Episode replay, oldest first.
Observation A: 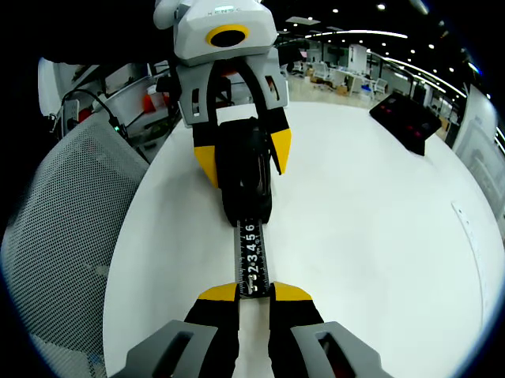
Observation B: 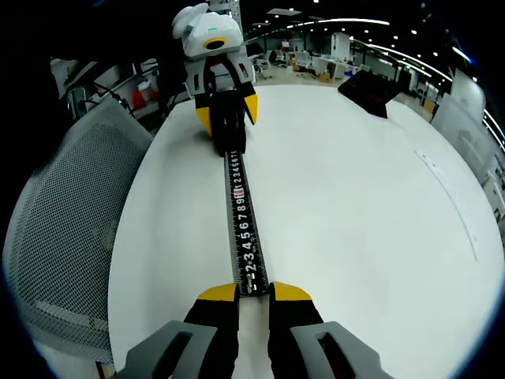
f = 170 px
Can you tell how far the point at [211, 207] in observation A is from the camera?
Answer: About 7.6 inches.
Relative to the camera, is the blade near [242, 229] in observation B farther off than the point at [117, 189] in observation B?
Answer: nope
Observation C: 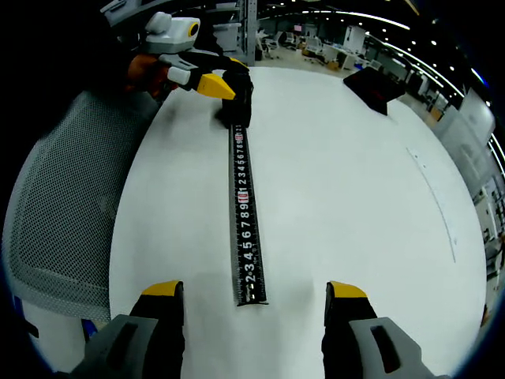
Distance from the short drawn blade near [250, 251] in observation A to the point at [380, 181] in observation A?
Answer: It comes to 8.4 inches.
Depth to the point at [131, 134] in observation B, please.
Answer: It's about 11.0 inches away.
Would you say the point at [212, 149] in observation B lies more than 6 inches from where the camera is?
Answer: yep
